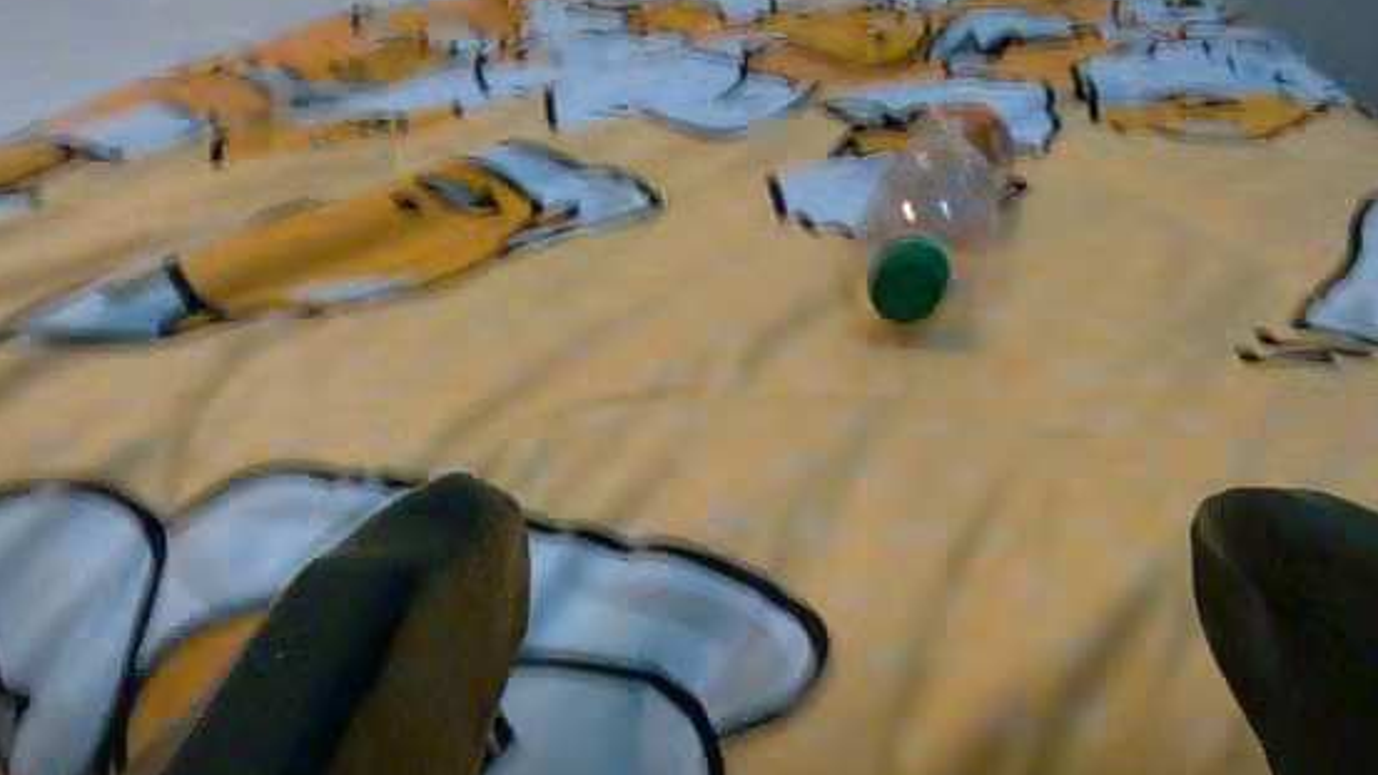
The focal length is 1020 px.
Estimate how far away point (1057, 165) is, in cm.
52.2
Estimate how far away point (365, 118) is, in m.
0.651
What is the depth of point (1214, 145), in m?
0.543
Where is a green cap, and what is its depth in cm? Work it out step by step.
Location: (913, 275)
Opposite edges: (888, 320), (928, 239)
Span in the image = √((928 - 888)² + (320 - 239)²) = 90 px
Real span ≈ 3.3 cm
Distance = focal length × real span / span in the image = 1020 × 3.3 / 90 = 37.4 cm
